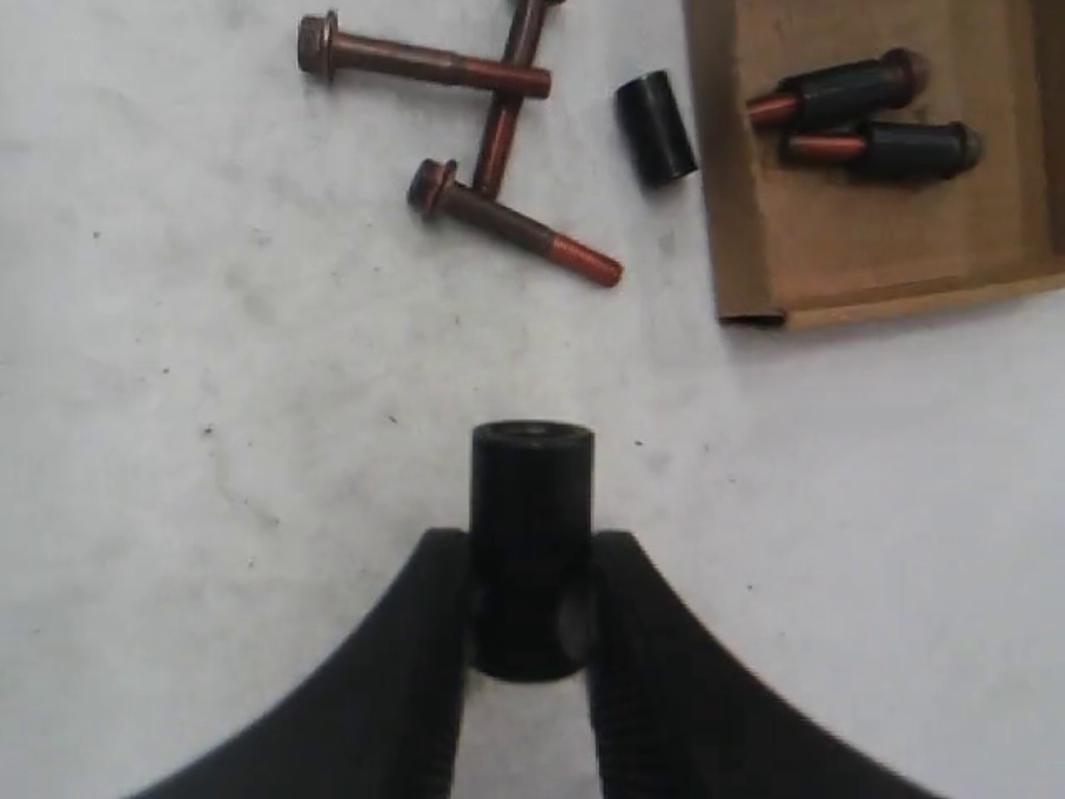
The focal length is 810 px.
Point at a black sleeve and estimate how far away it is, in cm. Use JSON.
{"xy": [530, 483], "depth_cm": 10.9}
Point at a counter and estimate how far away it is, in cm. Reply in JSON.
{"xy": [218, 418], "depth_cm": 24.4}
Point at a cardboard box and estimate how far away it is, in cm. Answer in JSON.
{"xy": [866, 233], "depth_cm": 29.7}
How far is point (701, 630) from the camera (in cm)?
8.8
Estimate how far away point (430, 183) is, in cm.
24.2
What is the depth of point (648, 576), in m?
0.10
